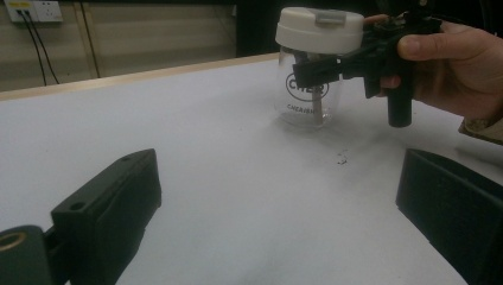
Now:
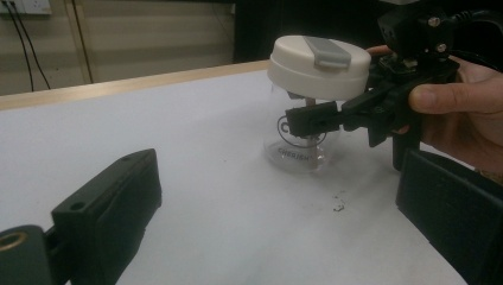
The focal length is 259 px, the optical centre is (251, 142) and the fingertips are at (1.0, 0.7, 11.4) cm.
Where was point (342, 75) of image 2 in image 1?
[339, 30]
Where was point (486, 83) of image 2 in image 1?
[463, 34]
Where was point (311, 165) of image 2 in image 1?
[317, 119]
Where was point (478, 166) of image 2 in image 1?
[460, 113]
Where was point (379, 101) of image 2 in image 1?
[371, 50]
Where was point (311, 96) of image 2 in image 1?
[313, 51]
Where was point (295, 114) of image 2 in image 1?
[301, 66]
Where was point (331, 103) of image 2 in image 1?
[331, 56]
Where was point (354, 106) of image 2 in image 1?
[350, 55]
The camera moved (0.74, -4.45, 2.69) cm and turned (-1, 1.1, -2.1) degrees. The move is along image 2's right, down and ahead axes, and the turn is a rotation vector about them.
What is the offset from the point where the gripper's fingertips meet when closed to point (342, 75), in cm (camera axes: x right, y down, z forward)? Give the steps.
In image 1: (339, 30)
Lens distortion: small
Without the rotation = (339, 30) rotated by (1, -1.1, 2.1) degrees = (338, 29)
Disparity in y = 29 - 75 = -46 px
Pixels from centre = 29 - 142 = -113 px
Depth = (focal length × move down - pixels from centre × move ahead) / disparity = (259 × (-4.45) - (-113) × 2.69) / (-46) = (-1152.55 - (-303.97)) / (-46) = -848.58 / (-46) = 18.4 cm
Right of the camera = (x - centre x) × depth / focal length = (342 - 251) × 18.4 / 259 = 6.5 cm
Down from the camera = (y - centre y) × depth / focal length = (75 - 142) × 18.4 / 259 = -4.8 cm
Offset = (right, down, depth) - fingertips = (6.5, -4.8, 18.4) - (1.0, 0.7, 11.4) = (5.5, -5.5, 7.0) cm
Would the fingertips close on that exact spot? no
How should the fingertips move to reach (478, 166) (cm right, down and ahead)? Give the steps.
In image 1: (460, 113)
Lens distortion: small
Without the rotation = (460, 113) rotated by (1, -1.1, 2.1) degrees = (453, 116)
Disparity in y = 116 - 166 = -50 px
Pixels from centre = 116 - 142 = -26 px
Depth = (focal length × move down - pixels from centre × move ahead) / disparity = (259 × (-4.45) - (-26) × 2.69) / (-50) = (-1152.55 - (-69.94)) / (-50) = -1082.61 / (-50) = 21.7 cm
Right of the camera ≈ 19.3 cm
Down from the camera ≈ 2.0 cm
Offset = (right, down, depth) - fingertips = (19.3, 2.0, 21.7) - (1.0, 0.7, 11.4) = (18.3, 1.3, 10.3) cm
Would the fingertips close on that exact spot? no
